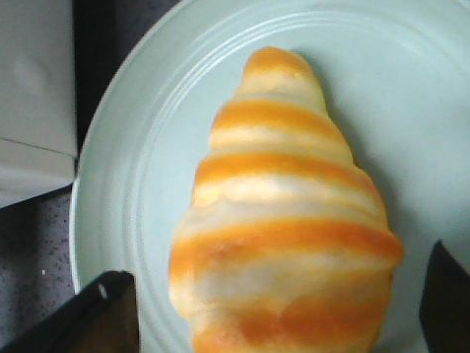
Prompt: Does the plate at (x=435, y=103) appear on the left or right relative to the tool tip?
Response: Right, I think.

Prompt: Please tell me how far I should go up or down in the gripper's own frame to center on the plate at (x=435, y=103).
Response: Shift 3.0 cm up.

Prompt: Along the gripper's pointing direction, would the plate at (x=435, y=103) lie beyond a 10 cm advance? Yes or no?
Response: No

